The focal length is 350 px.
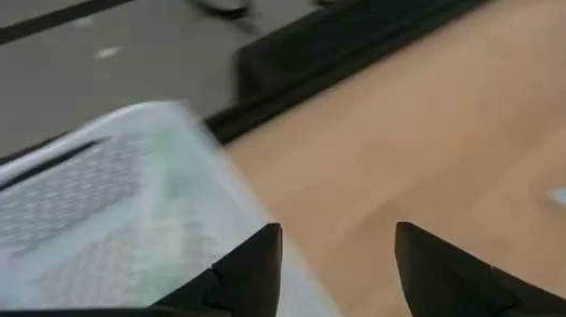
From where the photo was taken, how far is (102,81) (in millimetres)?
1249

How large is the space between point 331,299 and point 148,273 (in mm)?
126

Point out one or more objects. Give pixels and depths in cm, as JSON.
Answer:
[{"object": "white basket", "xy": [86, 207], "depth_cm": 22.9}]

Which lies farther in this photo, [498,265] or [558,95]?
[558,95]

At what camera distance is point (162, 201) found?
0.837 ft

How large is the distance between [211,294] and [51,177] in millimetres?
169

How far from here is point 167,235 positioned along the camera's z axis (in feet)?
0.81

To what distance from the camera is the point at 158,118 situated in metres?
0.19

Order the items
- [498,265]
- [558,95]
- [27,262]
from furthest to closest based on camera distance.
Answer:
[558,95] > [498,265] > [27,262]

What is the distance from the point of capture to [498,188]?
0.976 feet

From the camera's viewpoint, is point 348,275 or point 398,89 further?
point 398,89

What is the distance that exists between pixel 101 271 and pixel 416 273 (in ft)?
0.70

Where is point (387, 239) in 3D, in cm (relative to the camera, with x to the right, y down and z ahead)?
(8.2, 6.3, 26.6)

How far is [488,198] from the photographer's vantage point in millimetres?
292

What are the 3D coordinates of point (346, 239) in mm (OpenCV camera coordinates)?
(48, 62, 262)

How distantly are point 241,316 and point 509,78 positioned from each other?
0.40 metres

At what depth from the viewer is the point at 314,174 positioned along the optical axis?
28.2cm

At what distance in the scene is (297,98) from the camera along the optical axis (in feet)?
0.99
